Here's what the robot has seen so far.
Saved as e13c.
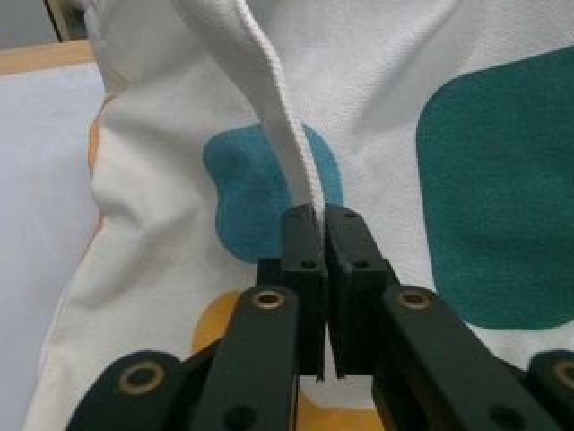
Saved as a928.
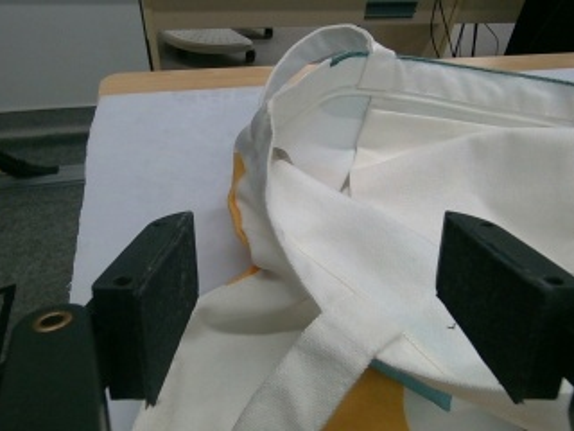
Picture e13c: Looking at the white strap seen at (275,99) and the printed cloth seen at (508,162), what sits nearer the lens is the white strap.
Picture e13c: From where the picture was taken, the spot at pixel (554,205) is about 15 cm away.
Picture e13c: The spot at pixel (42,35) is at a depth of 119 cm.
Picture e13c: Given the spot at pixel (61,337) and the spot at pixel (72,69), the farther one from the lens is the spot at pixel (72,69).
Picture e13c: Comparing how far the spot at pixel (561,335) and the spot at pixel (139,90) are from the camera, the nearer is the spot at pixel (561,335).
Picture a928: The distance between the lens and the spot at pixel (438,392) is 18 cm.
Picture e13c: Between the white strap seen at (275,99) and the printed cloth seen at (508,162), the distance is 10 cm.
